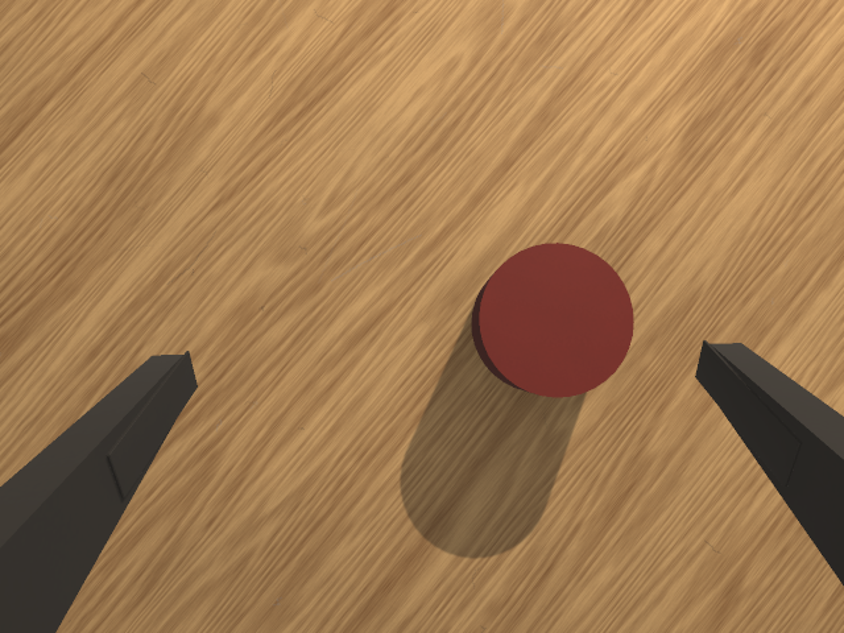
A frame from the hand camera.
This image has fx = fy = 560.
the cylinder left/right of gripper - right
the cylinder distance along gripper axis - 0.061 meters
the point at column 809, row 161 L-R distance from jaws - 0.142 meters right
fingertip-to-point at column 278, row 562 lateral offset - 0.056 meters left
